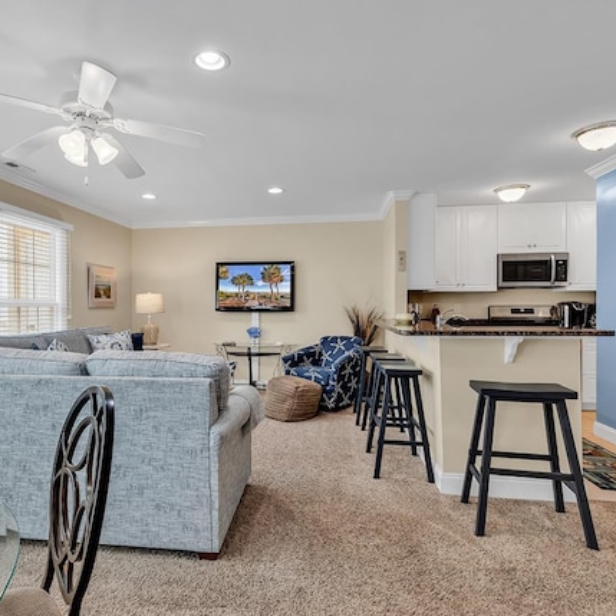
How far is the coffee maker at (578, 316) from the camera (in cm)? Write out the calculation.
Edges: (558, 314), (596, 314)
Real span ≈ 39.0 cm
Apparent span = 596 - 558 = 38 px
Focal length ≈ 440 px
Depth = focal length * real span / apparent span = 440 * 39.0 / 38 = 451.6 cm
